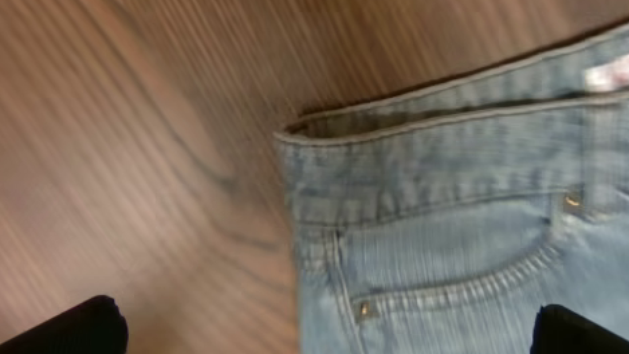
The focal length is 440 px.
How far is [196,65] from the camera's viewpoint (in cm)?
20.0

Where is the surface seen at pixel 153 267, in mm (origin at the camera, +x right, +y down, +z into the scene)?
(-83, 47, 230)

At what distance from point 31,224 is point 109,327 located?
0.173 metres

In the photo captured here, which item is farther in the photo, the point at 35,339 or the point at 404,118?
the point at 404,118

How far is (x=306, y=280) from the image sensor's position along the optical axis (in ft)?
0.726

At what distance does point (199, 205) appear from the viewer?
8.57 inches

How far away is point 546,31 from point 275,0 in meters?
0.117

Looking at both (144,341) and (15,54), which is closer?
(15,54)

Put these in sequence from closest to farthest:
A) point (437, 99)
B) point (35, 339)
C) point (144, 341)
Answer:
point (35, 339)
point (437, 99)
point (144, 341)

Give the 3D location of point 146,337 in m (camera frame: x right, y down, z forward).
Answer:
(-0.091, 0.087, 0.241)

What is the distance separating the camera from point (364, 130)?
0.198m

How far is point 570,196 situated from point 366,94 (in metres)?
0.105

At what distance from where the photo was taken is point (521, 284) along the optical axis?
0.208 meters

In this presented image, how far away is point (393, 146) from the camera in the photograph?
198mm

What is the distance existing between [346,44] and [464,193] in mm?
87

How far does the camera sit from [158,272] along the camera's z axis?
0.230 meters

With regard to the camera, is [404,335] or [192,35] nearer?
[192,35]

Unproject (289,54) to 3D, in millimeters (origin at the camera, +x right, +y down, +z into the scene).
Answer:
(-11, -55, 195)

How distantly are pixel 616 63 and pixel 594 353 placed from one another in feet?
0.504

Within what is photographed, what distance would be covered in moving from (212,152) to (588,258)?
18.5cm

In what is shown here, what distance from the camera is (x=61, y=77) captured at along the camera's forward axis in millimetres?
209

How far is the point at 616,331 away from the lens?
20.9 centimetres

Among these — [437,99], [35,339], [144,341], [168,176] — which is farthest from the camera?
[144,341]
